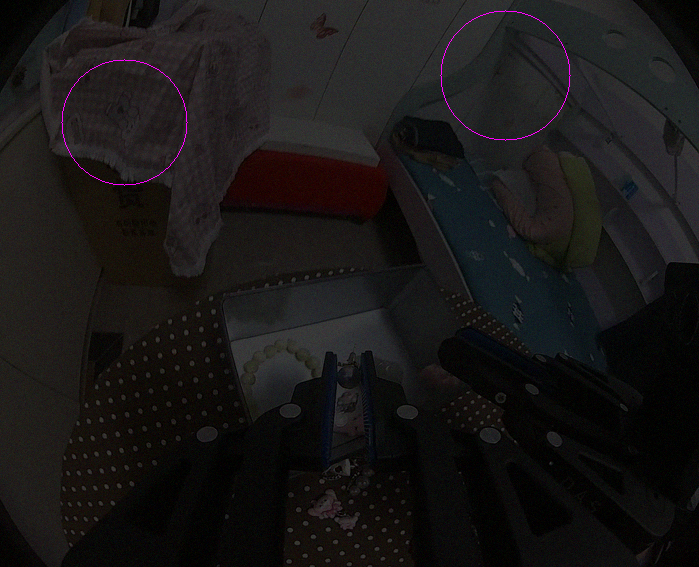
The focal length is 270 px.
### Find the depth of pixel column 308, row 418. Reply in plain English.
From where the picture was taken, pixel column 308, row 418 is about 7.9 centimeters away.

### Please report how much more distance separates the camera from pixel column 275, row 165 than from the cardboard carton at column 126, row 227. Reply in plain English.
The camera's distance to pixel column 275, row 165 is greater than its distance to the cardboard carton at column 126, row 227 by 37.5 centimeters.

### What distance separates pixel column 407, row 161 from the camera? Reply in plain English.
The photo places pixel column 407, row 161 at a depth of 113.2 centimeters.

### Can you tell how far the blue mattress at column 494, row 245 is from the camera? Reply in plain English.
Along the camera's viewing axis, the blue mattress at column 494, row 245 is 99.6 centimeters out.

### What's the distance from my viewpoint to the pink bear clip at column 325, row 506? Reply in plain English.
The pink bear clip at column 325, row 506 sits 13.3 centimeters from the camera.

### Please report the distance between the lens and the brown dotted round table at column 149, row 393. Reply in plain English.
The distance between the lens and the brown dotted round table at column 149, row 393 is 13.6 centimeters.

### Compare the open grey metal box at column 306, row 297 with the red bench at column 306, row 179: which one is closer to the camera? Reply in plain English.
Between the open grey metal box at column 306, row 297 and the red bench at column 306, row 179, the one more in the foreground is the open grey metal box.

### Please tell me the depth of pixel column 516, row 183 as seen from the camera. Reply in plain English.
The range from the camera to pixel column 516, row 183 is 117.7 centimeters.

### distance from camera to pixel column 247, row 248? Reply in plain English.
The distance between the camera and pixel column 247, row 248 comes out to 107.7 centimeters.

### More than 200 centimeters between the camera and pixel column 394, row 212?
No.

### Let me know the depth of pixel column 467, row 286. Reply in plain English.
Pixel column 467, row 286 has a depth from the camera of 81.3 centimeters.

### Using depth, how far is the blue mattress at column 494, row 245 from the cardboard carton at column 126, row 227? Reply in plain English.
The blue mattress at column 494, row 245 and the cardboard carton at column 126, row 227 are 133.0 centimeters apart.

